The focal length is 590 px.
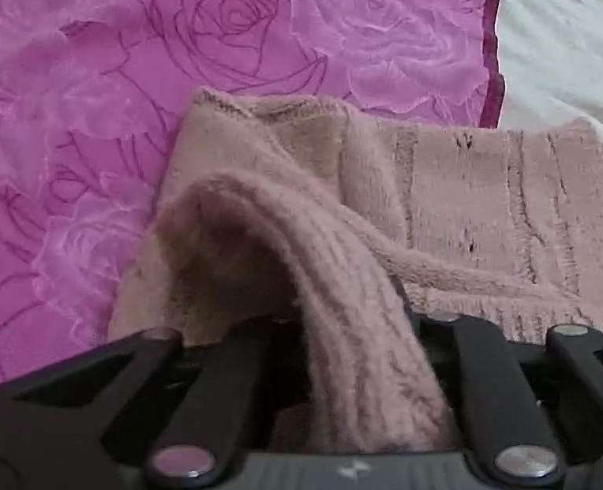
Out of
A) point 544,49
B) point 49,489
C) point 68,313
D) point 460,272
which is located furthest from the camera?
point 544,49

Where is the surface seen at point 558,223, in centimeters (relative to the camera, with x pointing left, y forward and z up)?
(-10.2, 22.0, 0.6)

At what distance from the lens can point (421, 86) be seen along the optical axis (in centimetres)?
25.6

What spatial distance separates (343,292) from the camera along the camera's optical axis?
0.318 ft

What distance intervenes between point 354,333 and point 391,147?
14.2 cm

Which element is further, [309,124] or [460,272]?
[309,124]

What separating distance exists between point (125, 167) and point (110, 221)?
2.2cm

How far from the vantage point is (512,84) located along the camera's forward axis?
0.279 m

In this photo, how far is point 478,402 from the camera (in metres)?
0.073

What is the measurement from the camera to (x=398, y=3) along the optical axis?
0.305 meters

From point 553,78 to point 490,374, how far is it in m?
0.265

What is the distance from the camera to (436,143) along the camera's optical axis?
0.752 feet

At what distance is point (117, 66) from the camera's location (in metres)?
0.210

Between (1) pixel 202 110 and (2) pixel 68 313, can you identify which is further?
(1) pixel 202 110

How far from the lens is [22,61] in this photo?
20.1 centimetres

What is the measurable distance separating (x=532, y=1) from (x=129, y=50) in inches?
10.65

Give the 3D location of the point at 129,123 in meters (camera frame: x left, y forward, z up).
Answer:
(0.062, 0.199, 0.041)

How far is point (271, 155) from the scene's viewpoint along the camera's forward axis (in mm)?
181

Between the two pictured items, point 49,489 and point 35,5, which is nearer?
point 49,489

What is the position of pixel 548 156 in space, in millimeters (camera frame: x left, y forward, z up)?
(-107, 237, 36)

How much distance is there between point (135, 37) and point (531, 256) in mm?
177

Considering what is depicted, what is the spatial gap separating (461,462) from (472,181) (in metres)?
0.174

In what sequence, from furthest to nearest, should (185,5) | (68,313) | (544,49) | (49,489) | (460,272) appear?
(544,49)
(185,5)
(460,272)
(68,313)
(49,489)
